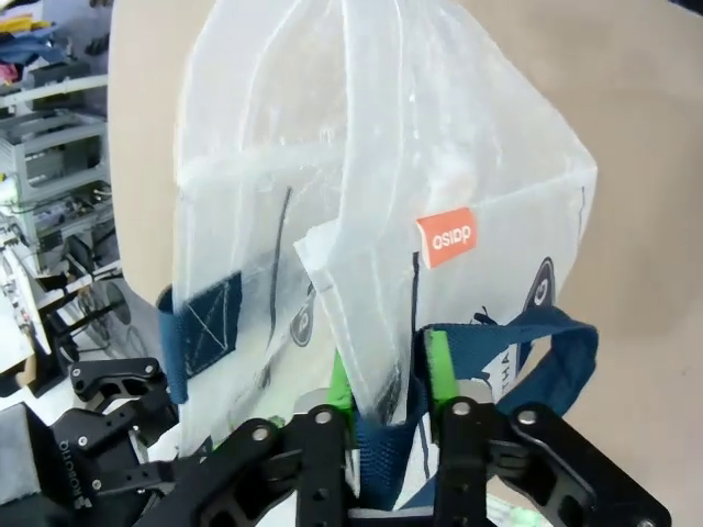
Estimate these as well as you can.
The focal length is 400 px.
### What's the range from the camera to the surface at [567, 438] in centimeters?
~8.2 cm

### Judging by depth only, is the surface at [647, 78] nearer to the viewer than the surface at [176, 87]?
yes

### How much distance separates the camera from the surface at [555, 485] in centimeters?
~7.7 cm

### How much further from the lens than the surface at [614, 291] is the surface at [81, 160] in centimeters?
~207.7 cm

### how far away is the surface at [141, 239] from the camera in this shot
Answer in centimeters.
~61.0 cm

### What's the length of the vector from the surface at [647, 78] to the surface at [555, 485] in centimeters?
~31.8 cm

